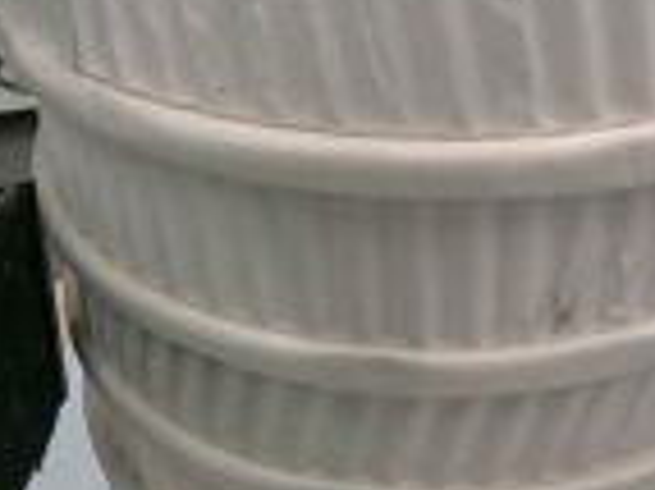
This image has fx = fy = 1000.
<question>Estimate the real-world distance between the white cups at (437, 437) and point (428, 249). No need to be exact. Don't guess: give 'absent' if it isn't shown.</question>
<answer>Roughly 0.02 m.</answer>
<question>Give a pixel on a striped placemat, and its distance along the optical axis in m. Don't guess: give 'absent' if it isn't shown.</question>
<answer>absent</answer>
